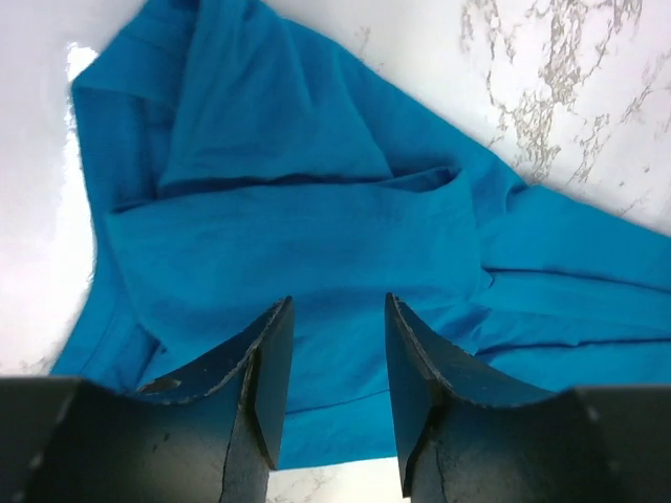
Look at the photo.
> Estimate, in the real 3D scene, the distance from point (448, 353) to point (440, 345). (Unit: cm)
Approx. 0.6 cm
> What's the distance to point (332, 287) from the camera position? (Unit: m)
Approx. 0.215 m
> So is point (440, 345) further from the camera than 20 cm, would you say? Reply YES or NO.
NO
